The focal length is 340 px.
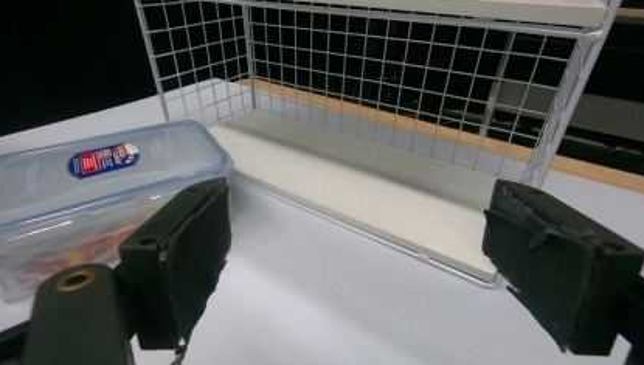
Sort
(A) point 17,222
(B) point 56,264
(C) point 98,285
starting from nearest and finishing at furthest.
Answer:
(C) point 98,285 < (A) point 17,222 < (B) point 56,264

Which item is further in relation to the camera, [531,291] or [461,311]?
[461,311]

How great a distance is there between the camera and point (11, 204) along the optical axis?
0.831 ft

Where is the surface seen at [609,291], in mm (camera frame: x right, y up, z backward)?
(53, -20, -61)

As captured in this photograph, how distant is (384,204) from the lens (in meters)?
0.33

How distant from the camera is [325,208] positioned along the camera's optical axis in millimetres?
332

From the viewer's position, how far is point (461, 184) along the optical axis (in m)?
0.37

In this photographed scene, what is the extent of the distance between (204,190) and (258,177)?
0.29 meters

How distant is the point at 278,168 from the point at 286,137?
0.08 metres

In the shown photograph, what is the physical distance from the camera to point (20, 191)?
0.26 metres

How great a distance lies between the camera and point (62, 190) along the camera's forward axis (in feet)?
0.89

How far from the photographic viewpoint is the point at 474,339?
229 millimetres

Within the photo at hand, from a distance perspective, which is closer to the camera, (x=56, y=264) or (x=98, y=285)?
(x=98, y=285)

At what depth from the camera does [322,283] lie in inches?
10.56

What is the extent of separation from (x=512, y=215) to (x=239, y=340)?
202mm

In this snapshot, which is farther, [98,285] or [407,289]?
[407,289]

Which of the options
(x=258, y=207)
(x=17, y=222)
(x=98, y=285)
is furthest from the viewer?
(x=258, y=207)

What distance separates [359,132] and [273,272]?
0.883 ft

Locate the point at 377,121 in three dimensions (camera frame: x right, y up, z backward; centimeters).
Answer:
(8.5, 9.2, -51.3)

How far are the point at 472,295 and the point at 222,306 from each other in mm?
190

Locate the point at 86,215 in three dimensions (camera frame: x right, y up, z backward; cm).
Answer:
(-16.9, -2.3, -24.0)

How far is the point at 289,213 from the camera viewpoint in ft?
1.12

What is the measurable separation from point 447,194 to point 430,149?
0.11 metres
